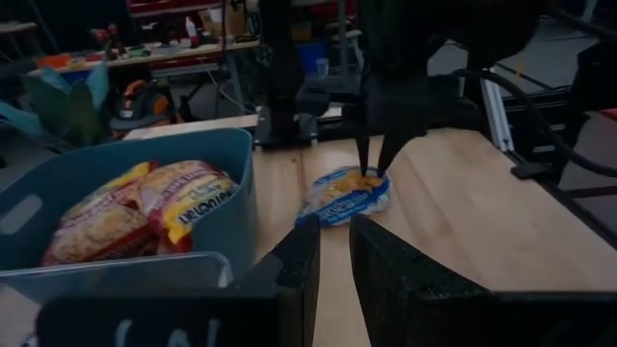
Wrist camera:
| closest between pixel (255, 167) and pixel (6, 204) | Pixel (6, 204) |
| front-most of pixel (545, 176), pixel (6, 149) | Pixel (545, 176) |
| the yellow-and-blue noodle packet located at (343, 197) depth estimate | 394 mm |
| proximity winner pixel (167, 282) vs pixel (365, 290) | Pixel (365, 290) |
| pixel (177, 266) depth estimate | 258 mm |
